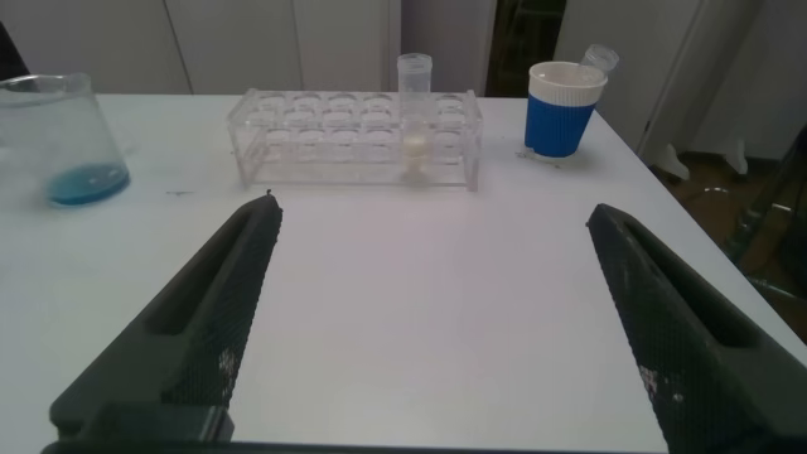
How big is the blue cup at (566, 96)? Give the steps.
Real size ≈ 10.1 cm
Endpoints: (562, 156), (569, 63)
Apparent size = √((569 − 562)² + (156 − 63)²) = 93 px
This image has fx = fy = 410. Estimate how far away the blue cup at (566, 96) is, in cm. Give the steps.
Distance = focal length × real size ÷ apparent size = 410 × 10.1 ÷ 93 = 44.5 cm
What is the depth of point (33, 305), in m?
0.299
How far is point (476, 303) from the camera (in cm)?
30.2
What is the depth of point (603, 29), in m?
1.381
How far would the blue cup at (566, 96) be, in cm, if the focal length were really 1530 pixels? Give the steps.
Distance = focal length × real size ÷ apparent size = 1530 × 10.1 ÷ 93 = 166.2 cm
